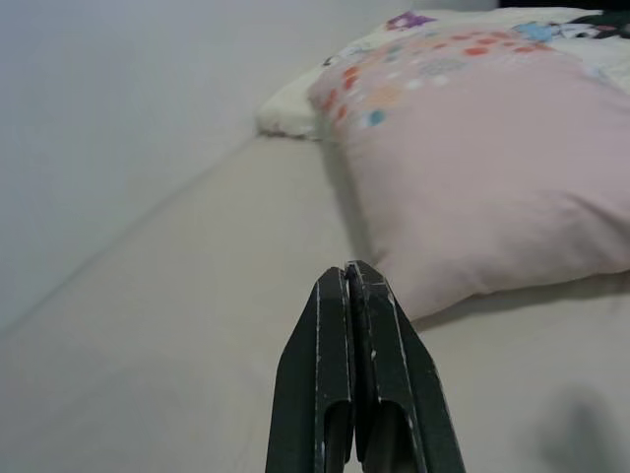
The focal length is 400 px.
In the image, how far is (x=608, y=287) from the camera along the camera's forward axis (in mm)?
435

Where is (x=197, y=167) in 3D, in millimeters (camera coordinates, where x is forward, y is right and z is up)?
(868, -265, 149)

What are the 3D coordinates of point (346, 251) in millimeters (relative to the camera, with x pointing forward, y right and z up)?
(573, 36, -22)

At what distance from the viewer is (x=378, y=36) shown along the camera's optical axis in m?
1.014

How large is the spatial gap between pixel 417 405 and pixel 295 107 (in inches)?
33.54

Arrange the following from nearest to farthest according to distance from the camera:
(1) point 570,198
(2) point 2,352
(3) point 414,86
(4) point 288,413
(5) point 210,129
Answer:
1. (4) point 288,413
2. (1) point 570,198
3. (3) point 414,86
4. (2) point 2,352
5. (5) point 210,129

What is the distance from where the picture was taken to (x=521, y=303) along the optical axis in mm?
445

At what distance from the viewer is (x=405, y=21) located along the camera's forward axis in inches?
41.35

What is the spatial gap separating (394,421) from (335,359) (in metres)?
0.014

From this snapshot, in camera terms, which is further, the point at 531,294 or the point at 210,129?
the point at 210,129

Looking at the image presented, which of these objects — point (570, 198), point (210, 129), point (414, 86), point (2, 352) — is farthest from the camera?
point (210, 129)

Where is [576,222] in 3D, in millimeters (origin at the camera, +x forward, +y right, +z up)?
(386, 245, 14)

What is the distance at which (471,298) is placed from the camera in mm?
463

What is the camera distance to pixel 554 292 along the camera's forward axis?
1.456 feet

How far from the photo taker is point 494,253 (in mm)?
398

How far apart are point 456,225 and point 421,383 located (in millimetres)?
367

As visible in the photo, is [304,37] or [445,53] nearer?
[445,53]

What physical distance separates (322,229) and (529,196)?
11.96 inches

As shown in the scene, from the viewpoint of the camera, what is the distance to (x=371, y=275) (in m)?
0.094

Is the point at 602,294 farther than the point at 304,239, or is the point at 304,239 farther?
the point at 304,239

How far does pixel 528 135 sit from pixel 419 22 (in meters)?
0.725

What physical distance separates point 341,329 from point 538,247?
0.377m

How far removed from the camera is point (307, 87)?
0.900 m
